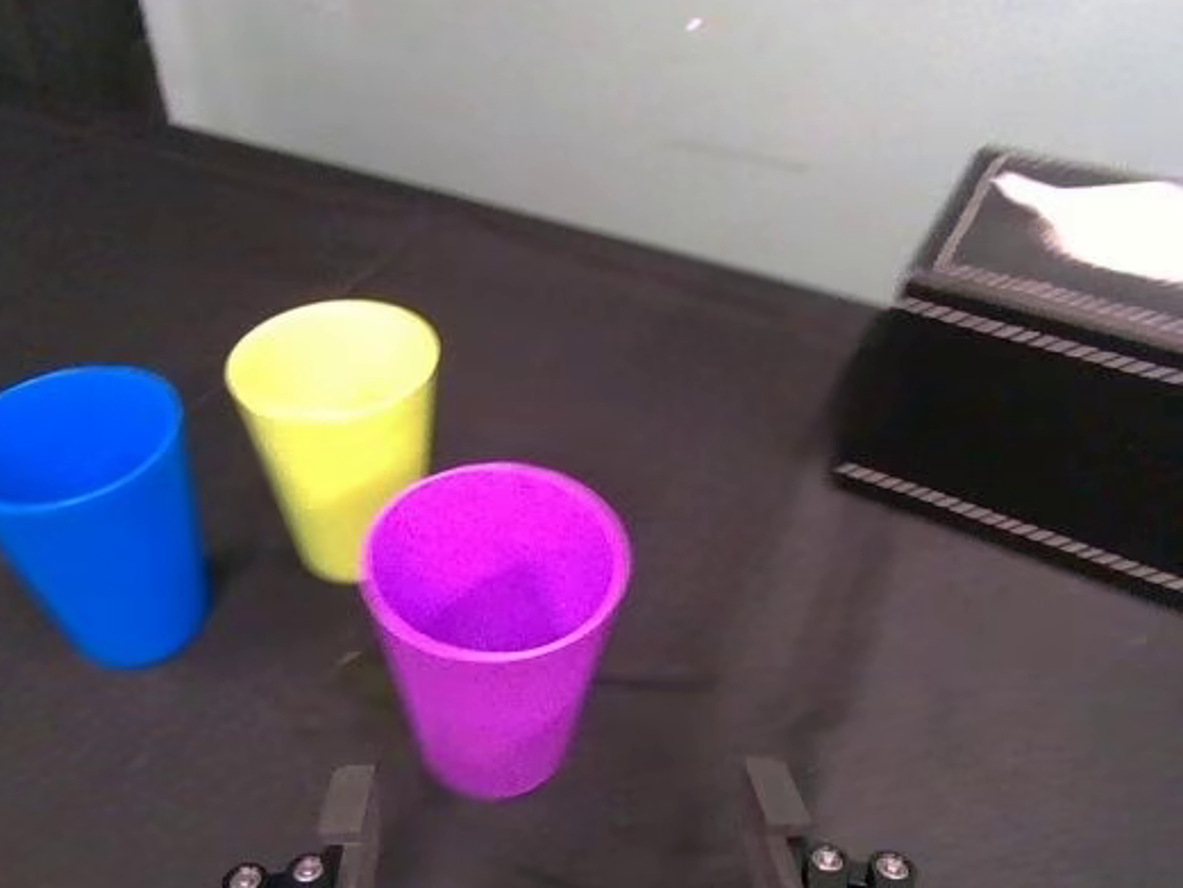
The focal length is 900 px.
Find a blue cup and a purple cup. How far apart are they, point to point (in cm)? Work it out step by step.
Blue cup: pixel (71, 464), depth ≈ 28.5 cm
Purple cup: pixel (496, 573), depth ≈ 26.1 cm
Difference in the image plane ≈ 14.0 cm
Depth difference = 28.5 - 26.1 = 2.4 cm
Straight-line distance = sqrt(difference in the image plane^2 + depth difference^2) = sqrt(14.0^2 + 2.4^2) = 14.2 cm
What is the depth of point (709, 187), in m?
0.733
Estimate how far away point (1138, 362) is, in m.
0.268
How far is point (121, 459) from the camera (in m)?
0.289
